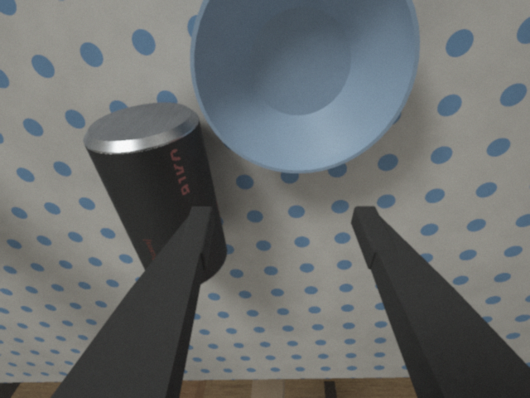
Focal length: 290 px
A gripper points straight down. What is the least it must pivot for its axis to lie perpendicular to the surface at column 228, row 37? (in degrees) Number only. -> 42
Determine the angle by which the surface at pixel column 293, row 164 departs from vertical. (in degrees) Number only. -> 33
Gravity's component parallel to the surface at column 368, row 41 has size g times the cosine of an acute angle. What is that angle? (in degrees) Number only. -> 50
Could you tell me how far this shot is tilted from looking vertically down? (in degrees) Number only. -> 37
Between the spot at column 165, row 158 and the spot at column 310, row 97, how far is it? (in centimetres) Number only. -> 10
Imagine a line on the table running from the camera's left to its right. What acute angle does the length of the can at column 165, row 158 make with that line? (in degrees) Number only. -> 86
